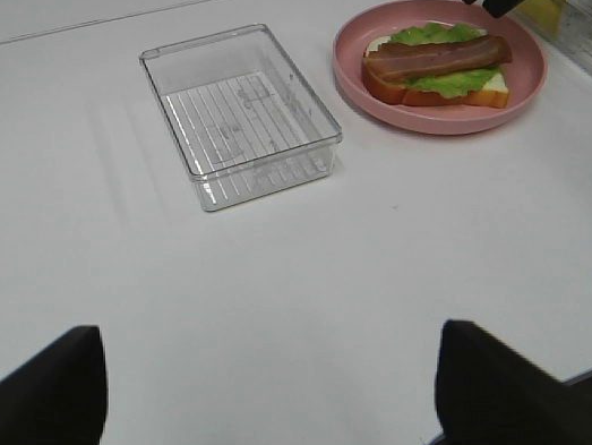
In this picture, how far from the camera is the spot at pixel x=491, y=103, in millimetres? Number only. 547
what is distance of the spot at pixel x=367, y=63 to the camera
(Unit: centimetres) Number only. 55.3
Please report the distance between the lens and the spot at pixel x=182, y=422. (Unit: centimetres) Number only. 35.7
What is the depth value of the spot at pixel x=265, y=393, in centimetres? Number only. 37.1
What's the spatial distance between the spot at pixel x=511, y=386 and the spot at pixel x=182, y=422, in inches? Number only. 12.0
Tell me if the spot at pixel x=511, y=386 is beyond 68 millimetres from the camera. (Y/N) Y
